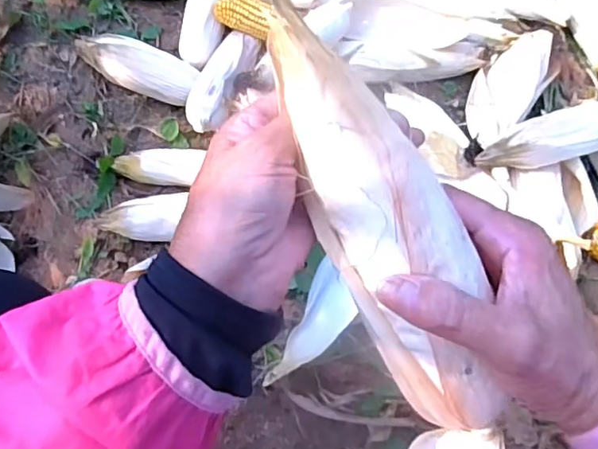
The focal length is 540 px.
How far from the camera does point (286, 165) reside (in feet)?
0.804

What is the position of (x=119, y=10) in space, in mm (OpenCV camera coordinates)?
(-294, -352, 832)

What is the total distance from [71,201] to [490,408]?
58.4 centimetres

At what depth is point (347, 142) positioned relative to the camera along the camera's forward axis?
230 millimetres

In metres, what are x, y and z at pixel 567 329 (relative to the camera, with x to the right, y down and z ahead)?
(0.113, 0.043, 0.258)

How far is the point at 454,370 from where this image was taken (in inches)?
10.66

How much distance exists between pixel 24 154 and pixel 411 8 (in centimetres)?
59.7

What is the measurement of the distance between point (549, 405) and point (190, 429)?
154mm

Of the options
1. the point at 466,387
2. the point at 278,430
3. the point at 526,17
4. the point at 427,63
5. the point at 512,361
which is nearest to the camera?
the point at 512,361

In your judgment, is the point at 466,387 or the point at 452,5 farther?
the point at 452,5

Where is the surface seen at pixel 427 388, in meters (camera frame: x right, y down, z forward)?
(0.059, 0.076, 0.282)

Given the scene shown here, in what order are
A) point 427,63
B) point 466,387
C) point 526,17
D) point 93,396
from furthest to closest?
point 526,17, point 427,63, point 466,387, point 93,396

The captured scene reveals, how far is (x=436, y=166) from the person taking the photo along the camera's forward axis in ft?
2.334

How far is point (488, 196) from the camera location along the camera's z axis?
698 mm

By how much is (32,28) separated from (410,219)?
0.804 meters

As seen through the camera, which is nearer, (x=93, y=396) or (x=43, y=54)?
(x=93, y=396)

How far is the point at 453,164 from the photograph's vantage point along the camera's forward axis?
70.4cm

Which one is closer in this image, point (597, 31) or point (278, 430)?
point (278, 430)

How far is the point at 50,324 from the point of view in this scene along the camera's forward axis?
0.242 m

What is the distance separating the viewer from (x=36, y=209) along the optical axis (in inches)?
28.12

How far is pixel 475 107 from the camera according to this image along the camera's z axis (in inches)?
29.92

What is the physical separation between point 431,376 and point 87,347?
158 millimetres

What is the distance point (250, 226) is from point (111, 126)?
605 millimetres
